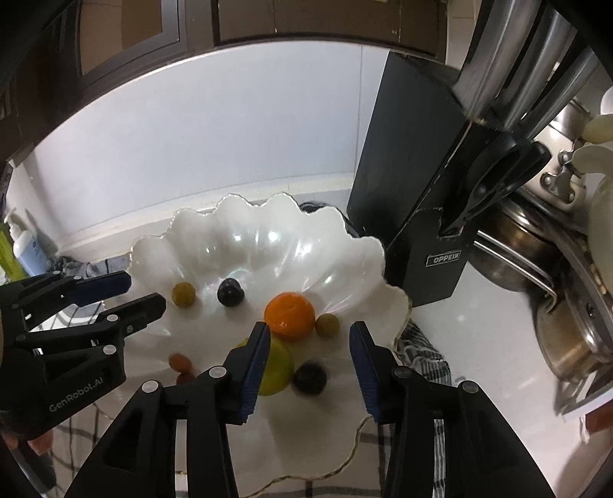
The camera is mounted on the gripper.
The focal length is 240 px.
Give the range difference of the point at (111,209) relative to the point at (361,67). Answer: 5.8 cm
Based on this photo, what's the distance between the point at (146,361) and the point at (272,292)? Answer: 15.3 cm
What's the camera's distance to the point at (272,292)? Answer: 24.3 cm
how far away is the point at (364,116) from the camera in this shot Answer: 25.9 cm
30 cm — is the point at (146,361) closer than that to the camera? Answer: yep
